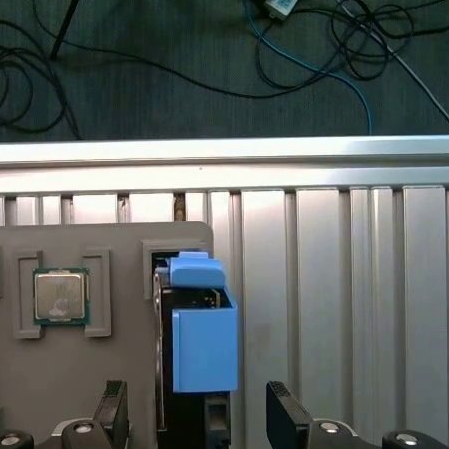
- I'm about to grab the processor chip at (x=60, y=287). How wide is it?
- 3.5 cm
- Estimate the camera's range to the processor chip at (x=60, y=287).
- 26.0 cm
